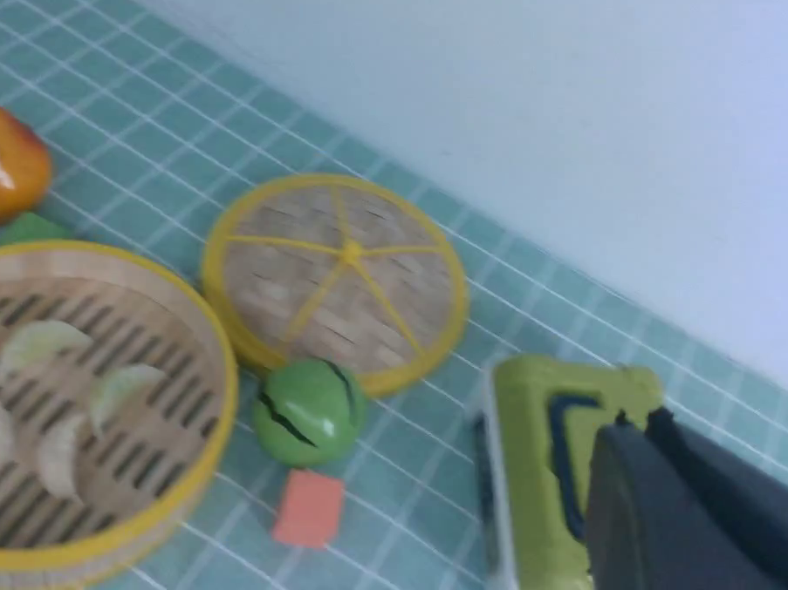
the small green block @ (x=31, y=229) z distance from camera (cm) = 53.5
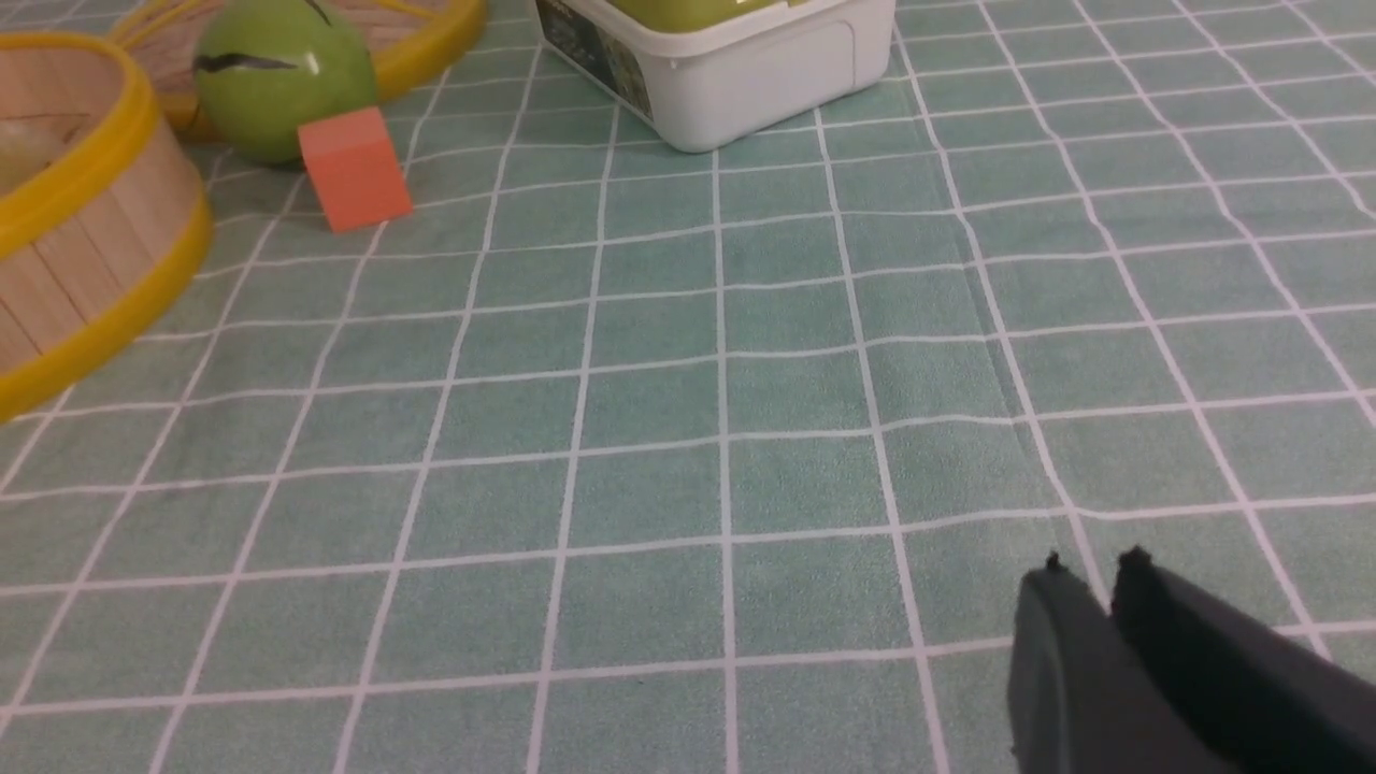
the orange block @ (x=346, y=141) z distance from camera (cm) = 39.7
